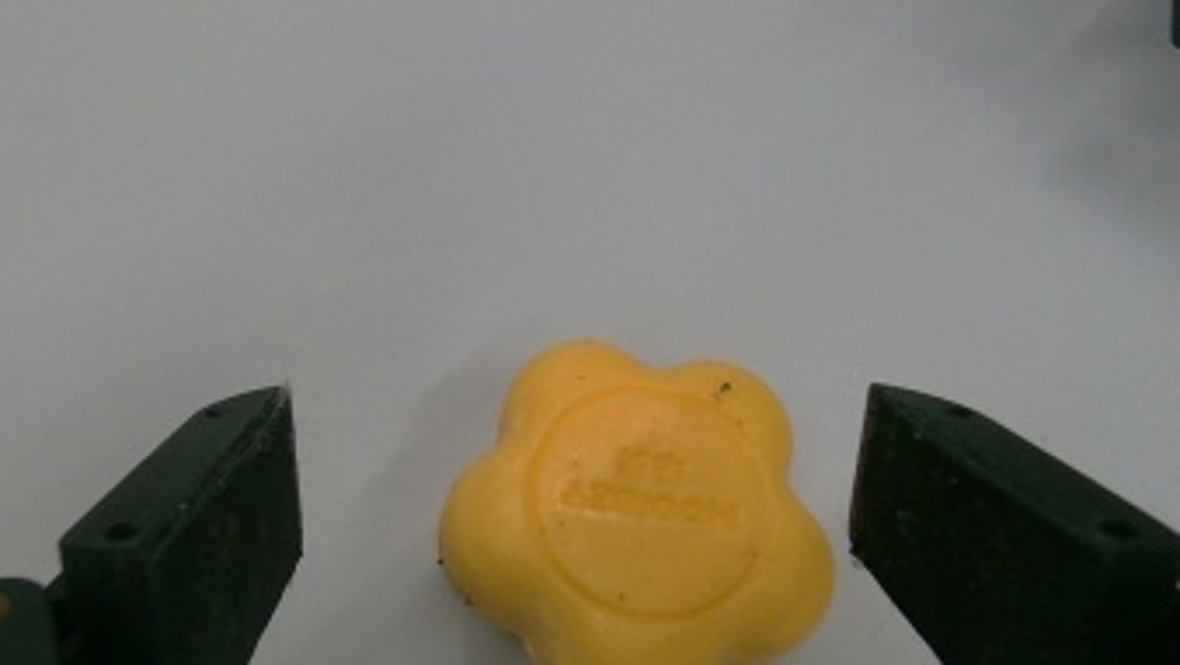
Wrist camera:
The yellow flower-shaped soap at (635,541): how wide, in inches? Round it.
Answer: 2 in.
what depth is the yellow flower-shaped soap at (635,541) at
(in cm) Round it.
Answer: 12 cm.
